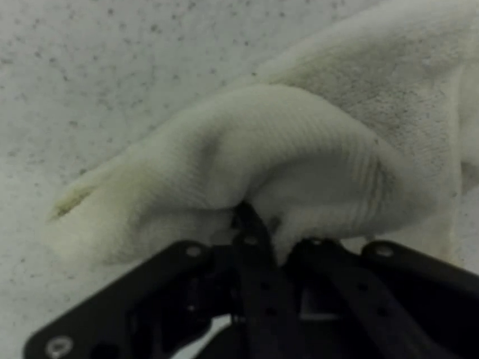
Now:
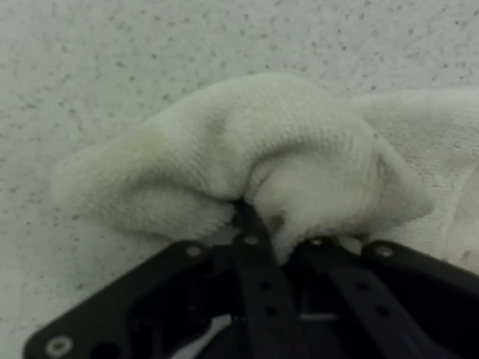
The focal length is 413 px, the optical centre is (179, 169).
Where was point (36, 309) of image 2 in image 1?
[66, 261]
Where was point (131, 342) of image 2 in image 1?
on the gripper
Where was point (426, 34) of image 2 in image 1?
out of view
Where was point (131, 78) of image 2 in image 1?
[115, 12]
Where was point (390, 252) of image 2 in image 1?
on the gripper
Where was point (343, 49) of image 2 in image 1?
out of view
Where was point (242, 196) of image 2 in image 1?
moved
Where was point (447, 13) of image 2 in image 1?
out of view
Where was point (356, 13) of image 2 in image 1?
out of view
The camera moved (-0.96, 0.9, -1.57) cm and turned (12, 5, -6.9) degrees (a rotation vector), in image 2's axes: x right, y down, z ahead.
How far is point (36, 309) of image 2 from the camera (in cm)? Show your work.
Same point in image 1: (66, 261)
Lens distortion: small
Without the rotation = (66, 261) rotated by (-12, -5, 6.9) degrees = (0, 343)
Disparity in x = 0 - 36 = -36 px
Pixels from centre = 0 - 179 = -179 px
Depth = (focal length * move right - pixels from centre * move ahead) / disparity = (413 * (-0.96) - (-179) * (-1.57)) / (-36) = (-396.48 - 281.03) / (-36) = -677.51 / (-36) = 18.8 cm
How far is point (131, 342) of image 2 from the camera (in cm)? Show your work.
Same point in image 1: it moves with the camera, so can't triangulate
Depth ~ 9.1 cm
